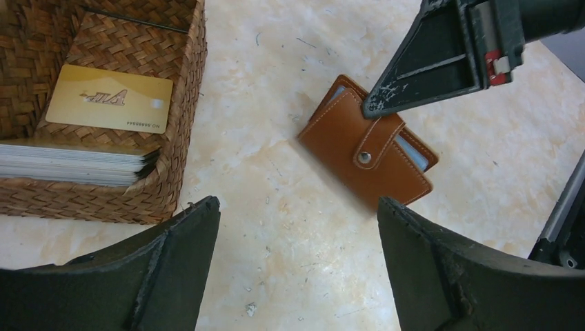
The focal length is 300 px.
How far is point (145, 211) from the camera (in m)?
0.190
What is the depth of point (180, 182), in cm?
22.6
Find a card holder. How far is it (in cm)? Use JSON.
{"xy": [370, 151], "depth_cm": 23.5}
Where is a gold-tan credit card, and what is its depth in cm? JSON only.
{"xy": [106, 99], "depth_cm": 24.3}
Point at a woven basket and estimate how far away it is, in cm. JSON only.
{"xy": [55, 34], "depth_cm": 22.7}
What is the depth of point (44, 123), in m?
0.224
